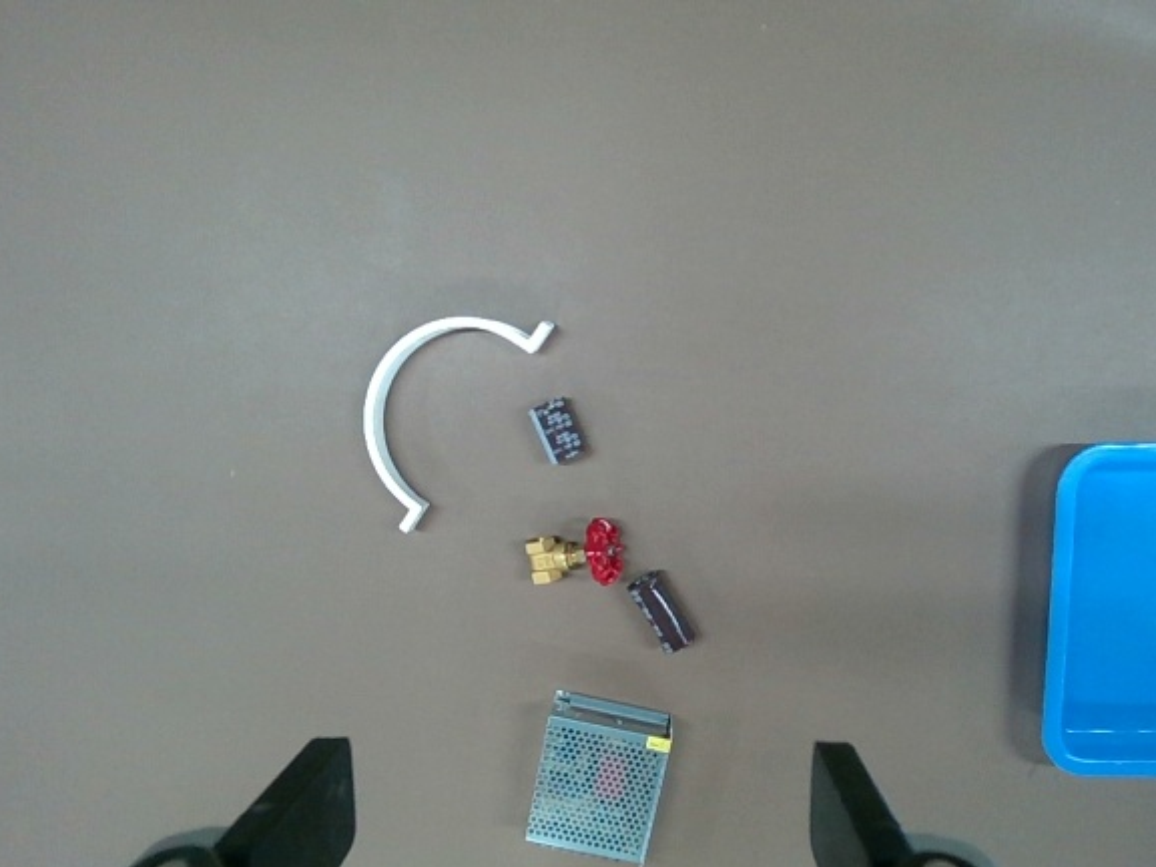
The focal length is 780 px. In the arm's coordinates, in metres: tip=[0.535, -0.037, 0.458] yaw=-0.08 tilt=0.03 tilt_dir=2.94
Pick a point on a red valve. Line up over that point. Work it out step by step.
Red valve: pixel (605, 550)
Going straight down, the gripper lands at: (634, 518)
Gap right in the image ≈ -0.022 m
Gap up in the image ≈ -0.019 m
Image right, in the arm's axes = (cos(yaw), sin(yaw)) = (cos(-0.08), sin(-0.08)) = (0.997, -0.080)
Image up, in the arm's axes = (-sin(yaw), cos(yaw)) = (0.080, 0.997)
Move = gap right × image right + gap up × image up = -0.022 × (0.997, -0.080) + (-0.019) × (0.080, 0.997) = (-0.023, -0.017) m
New position = tip + move = (0.535, -0.037) + (-0.023, -0.017) = (0.512, -0.054) m
Length of the move = √((-0.023)² + (-0.017)²) = 0.029 m
Lined up before moving (within 0.02 m)? 0.029 ≥ 0.02, so no
